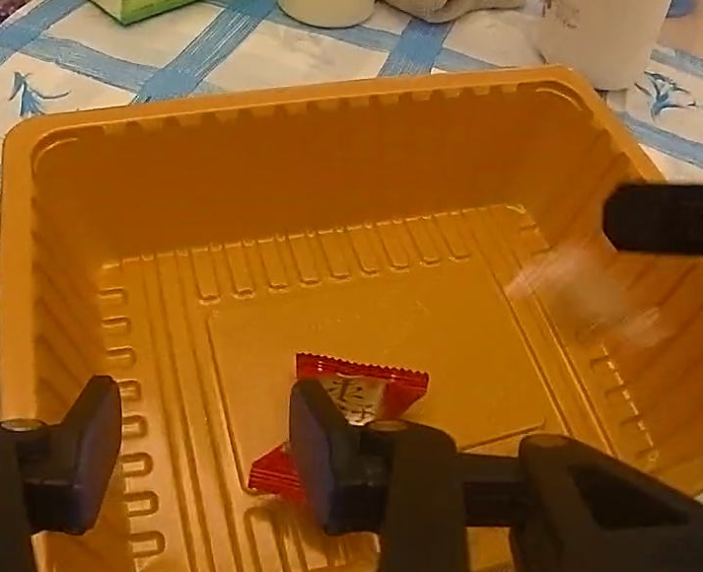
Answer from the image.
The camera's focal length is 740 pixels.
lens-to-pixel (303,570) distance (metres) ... 0.244
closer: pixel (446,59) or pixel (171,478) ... pixel (171,478)
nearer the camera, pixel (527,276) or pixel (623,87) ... pixel (527,276)
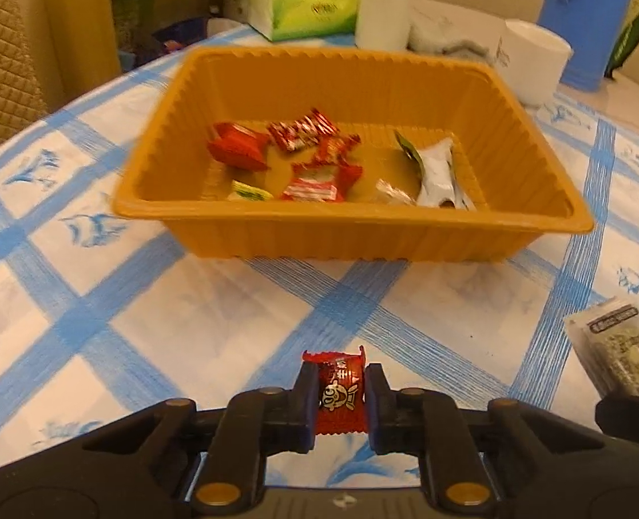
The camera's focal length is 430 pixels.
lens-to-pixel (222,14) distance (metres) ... 1.187
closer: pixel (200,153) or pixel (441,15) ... pixel (200,153)
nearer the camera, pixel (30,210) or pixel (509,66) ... pixel (30,210)
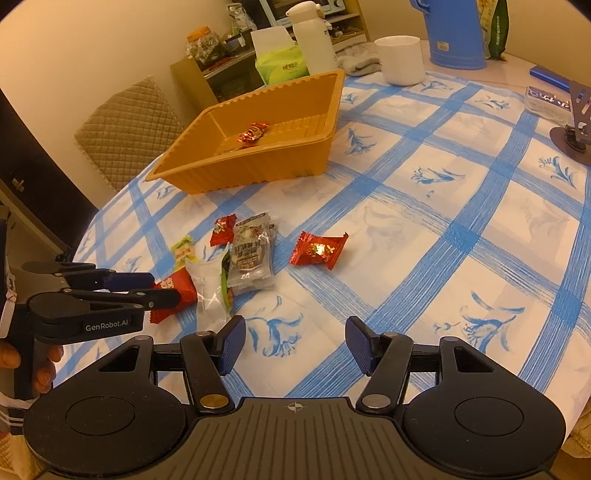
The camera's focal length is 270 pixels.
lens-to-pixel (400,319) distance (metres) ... 0.189
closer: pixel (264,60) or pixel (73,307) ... pixel (73,307)
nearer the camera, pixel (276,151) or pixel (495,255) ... pixel (495,255)
